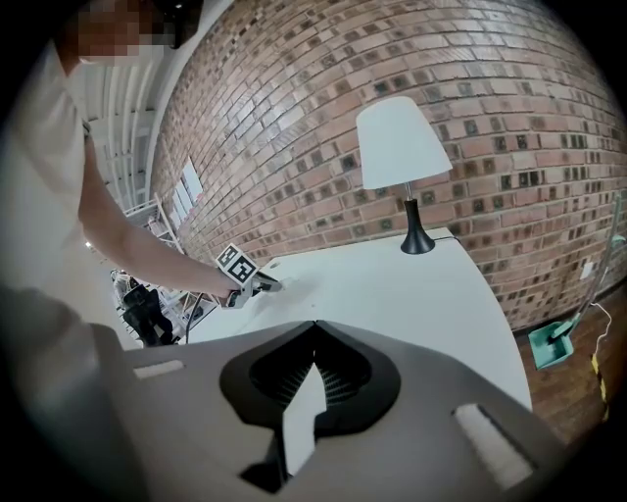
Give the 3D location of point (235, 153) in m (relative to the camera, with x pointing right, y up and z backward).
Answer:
(-0.393, 0.477, -0.604)

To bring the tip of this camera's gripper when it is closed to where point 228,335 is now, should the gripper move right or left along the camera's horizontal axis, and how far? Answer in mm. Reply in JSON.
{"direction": "left", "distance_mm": 230}

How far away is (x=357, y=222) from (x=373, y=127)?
32.8cm

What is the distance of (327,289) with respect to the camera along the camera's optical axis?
376 mm

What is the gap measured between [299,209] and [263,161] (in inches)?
10.62

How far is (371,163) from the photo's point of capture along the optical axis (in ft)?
0.907

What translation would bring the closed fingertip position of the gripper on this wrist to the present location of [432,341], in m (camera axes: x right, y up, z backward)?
(0.172, -0.076, -0.050)

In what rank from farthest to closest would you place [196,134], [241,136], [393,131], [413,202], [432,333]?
1. [196,134]
2. [241,136]
3. [413,202]
4. [393,131]
5. [432,333]

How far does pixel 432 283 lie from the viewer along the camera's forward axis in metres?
0.244

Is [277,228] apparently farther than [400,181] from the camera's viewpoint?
Yes

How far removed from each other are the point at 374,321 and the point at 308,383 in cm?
14.9

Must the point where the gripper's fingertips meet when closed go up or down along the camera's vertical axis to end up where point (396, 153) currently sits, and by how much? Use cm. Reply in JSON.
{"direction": "up", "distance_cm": 23.5}

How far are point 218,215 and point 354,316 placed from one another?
1.031m

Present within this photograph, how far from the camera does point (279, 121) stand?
454 millimetres

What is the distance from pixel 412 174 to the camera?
0.731 feet

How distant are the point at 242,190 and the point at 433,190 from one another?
0.823m

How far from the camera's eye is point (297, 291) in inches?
16.70

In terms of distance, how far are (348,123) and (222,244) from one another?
3.680 ft

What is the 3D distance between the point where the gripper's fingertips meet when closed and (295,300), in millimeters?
297

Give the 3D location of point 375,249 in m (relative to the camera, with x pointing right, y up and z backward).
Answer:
(0.197, 0.002, -0.462)

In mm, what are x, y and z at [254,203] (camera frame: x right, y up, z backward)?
(-310, 237, -704)

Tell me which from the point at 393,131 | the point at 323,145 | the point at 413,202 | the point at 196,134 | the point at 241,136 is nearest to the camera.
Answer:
the point at 393,131

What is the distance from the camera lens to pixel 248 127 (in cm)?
51.3

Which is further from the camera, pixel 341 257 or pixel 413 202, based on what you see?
pixel 341 257

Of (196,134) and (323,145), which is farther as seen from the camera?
(196,134)

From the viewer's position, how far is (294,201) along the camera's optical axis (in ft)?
1.978

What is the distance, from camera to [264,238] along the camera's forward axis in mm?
795
